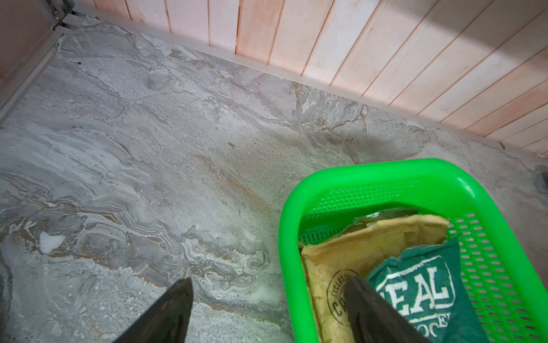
to line up with the gripper, the crinkled dark green REAL bag near 417,281 should go in the frame to the left.
Best lateral move for the gripper to clear the green basket near 343,193: left.
the on-screen vertical direction for getting the crinkled dark green REAL bag near 417,281 to the green basket near 343,193 is up
